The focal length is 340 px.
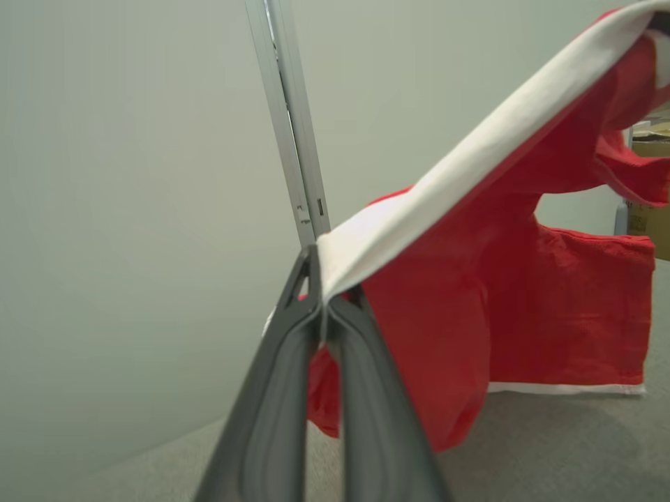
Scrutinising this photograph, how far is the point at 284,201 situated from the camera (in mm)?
605

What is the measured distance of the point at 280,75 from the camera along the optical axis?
0.548 m

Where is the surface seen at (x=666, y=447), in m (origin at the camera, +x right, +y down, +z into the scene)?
(0.239, 0.142, 0.248)

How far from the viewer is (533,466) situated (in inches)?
9.88

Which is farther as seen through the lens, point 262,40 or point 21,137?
point 262,40

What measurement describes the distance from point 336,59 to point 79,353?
2.162ft

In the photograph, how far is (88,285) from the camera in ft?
1.647

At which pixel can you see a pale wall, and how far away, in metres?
[74,175], 0.454 metres

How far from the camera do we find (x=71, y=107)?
1.411ft

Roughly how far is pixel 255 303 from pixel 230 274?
0.078 m

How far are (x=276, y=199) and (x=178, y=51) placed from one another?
26.9cm

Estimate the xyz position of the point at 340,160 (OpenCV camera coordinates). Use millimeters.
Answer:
(11, -171, 638)

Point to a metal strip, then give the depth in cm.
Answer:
(296, 118), 58.0 cm

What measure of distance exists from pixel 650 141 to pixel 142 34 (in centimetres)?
125.8

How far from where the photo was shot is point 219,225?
56.5cm

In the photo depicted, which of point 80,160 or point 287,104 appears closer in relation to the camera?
point 80,160

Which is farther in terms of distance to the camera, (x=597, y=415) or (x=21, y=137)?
(x=21, y=137)

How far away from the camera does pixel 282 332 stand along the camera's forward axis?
7.2 centimetres

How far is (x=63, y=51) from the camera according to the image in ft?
1.344
